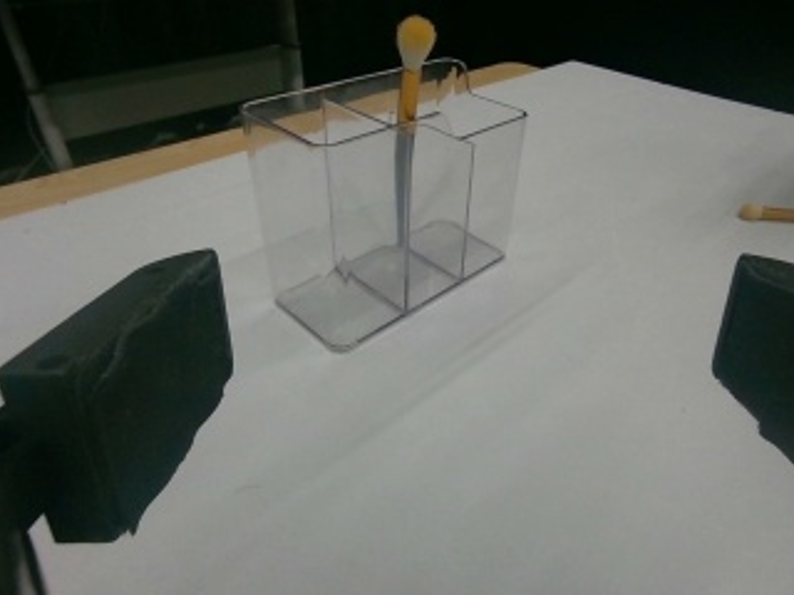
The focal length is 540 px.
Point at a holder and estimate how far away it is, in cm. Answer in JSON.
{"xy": [385, 194], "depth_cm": 22.3}
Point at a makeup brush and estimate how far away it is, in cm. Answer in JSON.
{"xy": [753, 211], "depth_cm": 37.3}
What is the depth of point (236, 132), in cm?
50.5
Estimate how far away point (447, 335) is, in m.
0.265
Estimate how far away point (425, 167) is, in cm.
23.2
